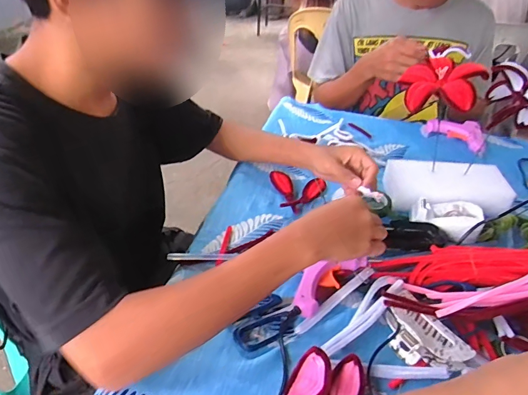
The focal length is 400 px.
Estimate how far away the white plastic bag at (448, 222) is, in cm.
61.5
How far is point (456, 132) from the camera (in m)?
0.839
